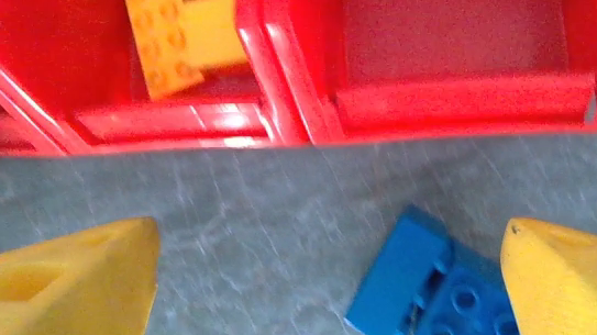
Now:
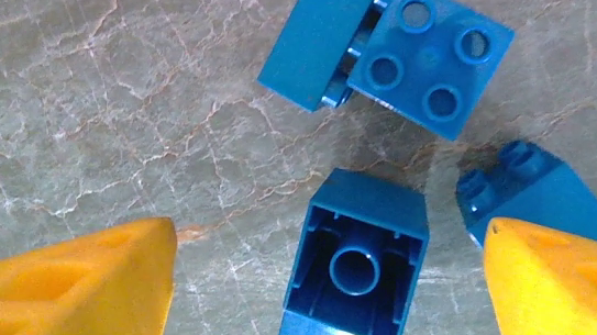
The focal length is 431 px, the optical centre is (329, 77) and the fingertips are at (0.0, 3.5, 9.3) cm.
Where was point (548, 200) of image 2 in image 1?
out of view
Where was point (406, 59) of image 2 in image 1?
[458, 334]
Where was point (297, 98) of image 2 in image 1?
out of view
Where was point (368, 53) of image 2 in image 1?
[430, 318]
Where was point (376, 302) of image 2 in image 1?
out of view
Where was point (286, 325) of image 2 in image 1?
out of view
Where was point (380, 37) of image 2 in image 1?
[440, 308]
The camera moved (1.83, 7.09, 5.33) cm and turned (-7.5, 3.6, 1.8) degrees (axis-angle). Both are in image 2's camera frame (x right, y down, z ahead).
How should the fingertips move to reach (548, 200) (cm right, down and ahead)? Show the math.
In image 1: out of view, so can't triangulate
Depth by eye ≈ 11.0 cm
Right of the camera = (x - centre x) * depth / focal length = (548 - 329) * 11.0 / 431 = 5.6 cm
Down from the camera = (y - centre y) * depth / focal length = (200 - 77) * 11.0 / 431 = 3.1 cm
From the fingertips = (right, down, depth) - fingertips = (5.6, 3.1, 11.0) - (0.0, 3.5, 9.3) = (5.6, -0.4, 1.7) cm
Would the fingertips close on that exact spot? no
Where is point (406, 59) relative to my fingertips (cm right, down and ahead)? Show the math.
In image 1: (458, 334)
Lens distortion: small
Corrected for the turn = (458, 334) rotated by (7.5, -3.6, -1.8) degrees = (428, 256)
Parallax in y = 256 - 59 = 197 px
Pixels from centre = 256 - 77 = 179 px
Depth = (focal length * move down - pixels from centre * move ahead) / parallax = (431 * 7.09 - 179 * 5.33) / 197 = (3055.79 - 954.07) / 197 = 2101.72 / 197 = 10.7 cm
Right of the camera = (x - centre x) * depth / focal length = (406 - 329) * 10.7 / 431 = 1.9 cm
Down from the camera = (y - centre y) * depth / focal length = (59 - 77) * 10.7 / 431 = -0.4 cm
From the fingertips = (right, down, depth) - fingertips = (1.9, -0.4, 10.7) - (0.0, 3.5, 9.3) = (1.9, -3.9, 1.4) cm
Would the fingertips close on that exact spot? no
